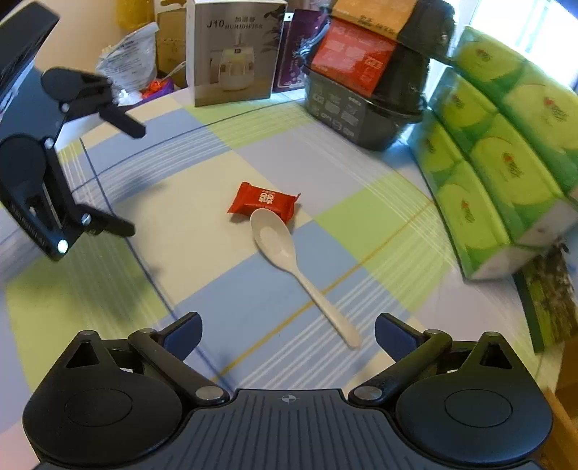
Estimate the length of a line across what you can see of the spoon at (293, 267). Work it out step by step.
Physical size ≈ 13.0 cm
Edge pixels: (254, 210), (335, 329)
Size in the image = √((335 − 254)² + (329 − 210)²) = 144 px
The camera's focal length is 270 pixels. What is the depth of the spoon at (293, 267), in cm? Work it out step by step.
Distance = focal length × physical size / size in the image = 270 × 13.0 / 144 = 24.4 cm
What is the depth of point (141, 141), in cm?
31.8
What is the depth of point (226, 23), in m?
0.268
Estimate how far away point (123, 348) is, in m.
0.075
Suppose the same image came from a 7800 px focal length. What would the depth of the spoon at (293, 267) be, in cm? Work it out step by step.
Distance = focal length × physical size / size in the image = 7800 × 13.0 / 144 = 704.2 cm
